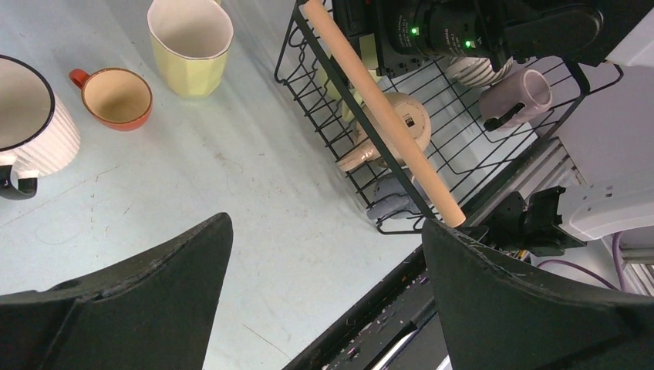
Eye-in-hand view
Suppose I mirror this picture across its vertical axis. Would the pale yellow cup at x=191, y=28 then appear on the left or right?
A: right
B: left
A: right
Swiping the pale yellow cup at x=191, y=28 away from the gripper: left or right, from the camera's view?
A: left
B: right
A: left
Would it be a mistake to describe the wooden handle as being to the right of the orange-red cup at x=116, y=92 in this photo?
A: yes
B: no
B: no
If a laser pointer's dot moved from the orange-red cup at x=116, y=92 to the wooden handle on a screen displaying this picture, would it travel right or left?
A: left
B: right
B: right
